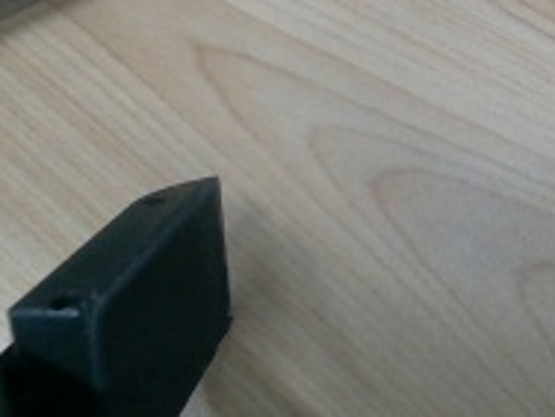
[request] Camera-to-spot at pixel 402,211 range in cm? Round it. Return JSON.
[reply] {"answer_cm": 11}
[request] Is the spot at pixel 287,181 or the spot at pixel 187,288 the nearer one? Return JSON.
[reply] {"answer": "spot at pixel 187,288"}
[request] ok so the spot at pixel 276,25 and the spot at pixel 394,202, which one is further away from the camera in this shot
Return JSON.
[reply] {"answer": "spot at pixel 276,25"}
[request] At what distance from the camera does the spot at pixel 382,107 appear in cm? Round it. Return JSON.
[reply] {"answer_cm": 12}
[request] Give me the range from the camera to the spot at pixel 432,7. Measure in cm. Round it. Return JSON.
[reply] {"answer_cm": 13}
